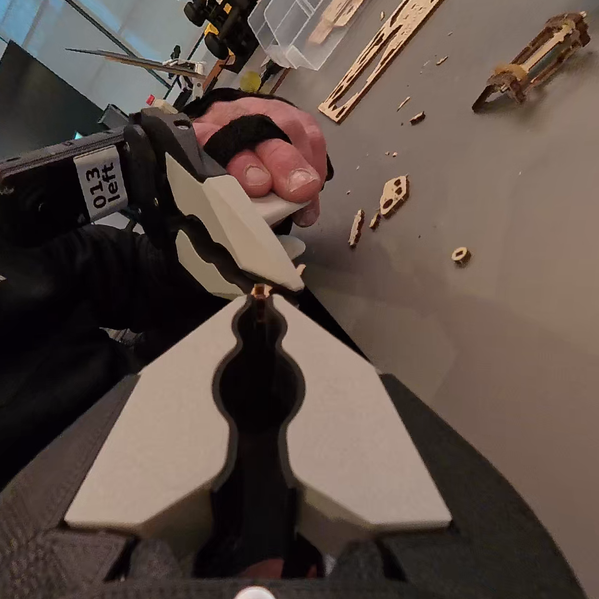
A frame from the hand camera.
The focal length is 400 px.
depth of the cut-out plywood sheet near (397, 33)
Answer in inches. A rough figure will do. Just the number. 17
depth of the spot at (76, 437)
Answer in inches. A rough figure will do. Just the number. 3
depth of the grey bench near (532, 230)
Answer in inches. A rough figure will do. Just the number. 8
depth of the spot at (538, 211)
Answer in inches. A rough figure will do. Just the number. 8
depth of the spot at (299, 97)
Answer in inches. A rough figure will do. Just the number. 24
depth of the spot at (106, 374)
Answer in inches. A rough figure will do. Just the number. 15
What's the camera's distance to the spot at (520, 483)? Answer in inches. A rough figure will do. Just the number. 5
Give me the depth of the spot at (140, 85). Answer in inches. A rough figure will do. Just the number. 185
